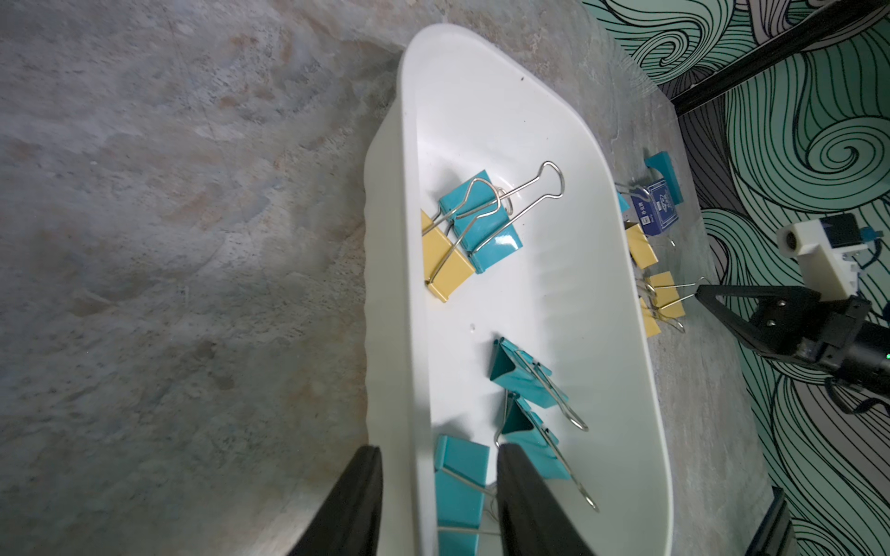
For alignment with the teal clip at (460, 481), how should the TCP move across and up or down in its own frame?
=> Move 0.4in to the right and 1.9in down.
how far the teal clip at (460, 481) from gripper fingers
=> Something like 2.2in.
